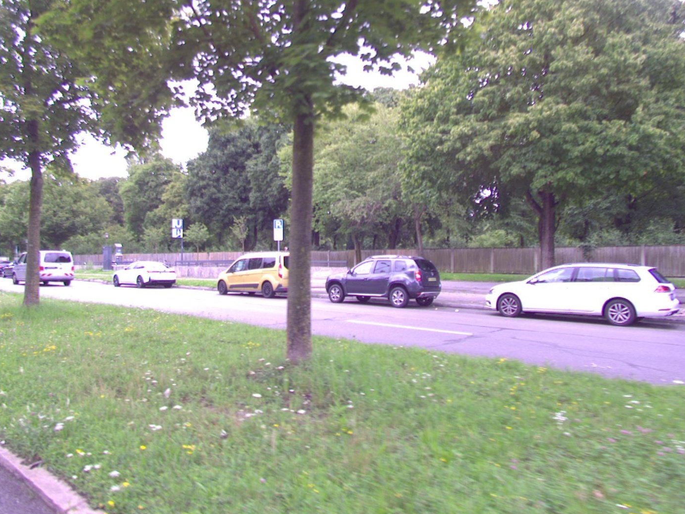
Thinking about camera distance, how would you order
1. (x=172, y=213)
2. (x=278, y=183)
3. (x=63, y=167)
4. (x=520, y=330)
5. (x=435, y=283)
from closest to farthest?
(x=520, y=330) → (x=63, y=167) → (x=435, y=283) → (x=278, y=183) → (x=172, y=213)

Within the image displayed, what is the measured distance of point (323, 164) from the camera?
34998mm

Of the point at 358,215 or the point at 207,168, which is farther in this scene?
the point at 207,168

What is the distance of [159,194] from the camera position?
71.6 m

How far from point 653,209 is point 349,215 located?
67.5 feet

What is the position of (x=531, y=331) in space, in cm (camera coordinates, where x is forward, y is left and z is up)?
(1038, -394, -151)

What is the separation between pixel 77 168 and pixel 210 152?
4684cm

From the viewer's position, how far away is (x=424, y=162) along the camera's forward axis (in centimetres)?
1945

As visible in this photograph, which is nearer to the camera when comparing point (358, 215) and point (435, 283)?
point (435, 283)

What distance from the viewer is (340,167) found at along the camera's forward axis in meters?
39.5

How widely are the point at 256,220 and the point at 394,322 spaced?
47.8m

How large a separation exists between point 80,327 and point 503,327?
8517mm

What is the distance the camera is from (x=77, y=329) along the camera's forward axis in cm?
823

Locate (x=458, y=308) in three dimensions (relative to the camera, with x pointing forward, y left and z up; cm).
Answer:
(1635, -382, -166)

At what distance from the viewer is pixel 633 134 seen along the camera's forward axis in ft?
52.4

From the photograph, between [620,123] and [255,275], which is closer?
[620,123]

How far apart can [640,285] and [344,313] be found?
23.5 feet

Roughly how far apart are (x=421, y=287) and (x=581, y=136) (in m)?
7.47

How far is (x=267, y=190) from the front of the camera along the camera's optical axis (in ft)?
166

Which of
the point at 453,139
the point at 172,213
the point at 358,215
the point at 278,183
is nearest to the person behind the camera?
the point at 453,139

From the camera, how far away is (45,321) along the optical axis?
915 centimetres

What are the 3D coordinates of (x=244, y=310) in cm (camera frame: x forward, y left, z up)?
(1425, 285, -152)

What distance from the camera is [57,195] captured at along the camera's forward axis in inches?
2135
